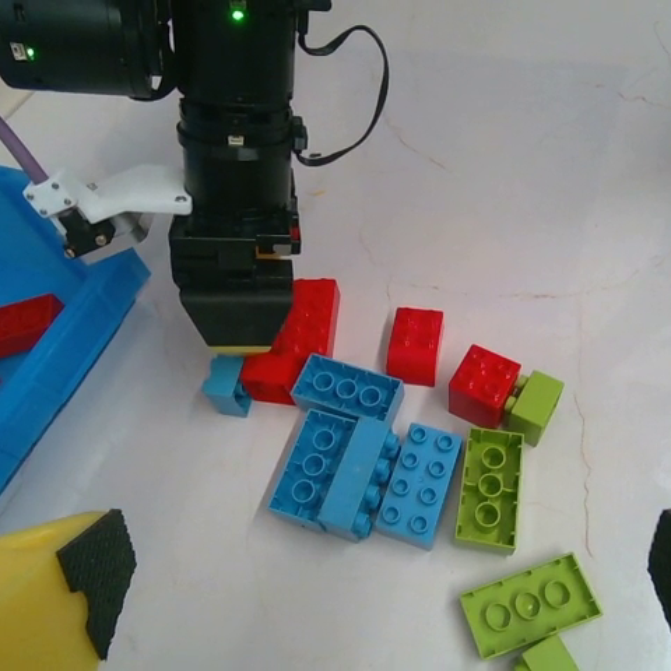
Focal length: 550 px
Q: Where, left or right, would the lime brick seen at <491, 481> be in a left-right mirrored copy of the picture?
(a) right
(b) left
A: b
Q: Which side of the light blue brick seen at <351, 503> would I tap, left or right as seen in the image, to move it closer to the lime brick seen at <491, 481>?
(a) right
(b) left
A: b
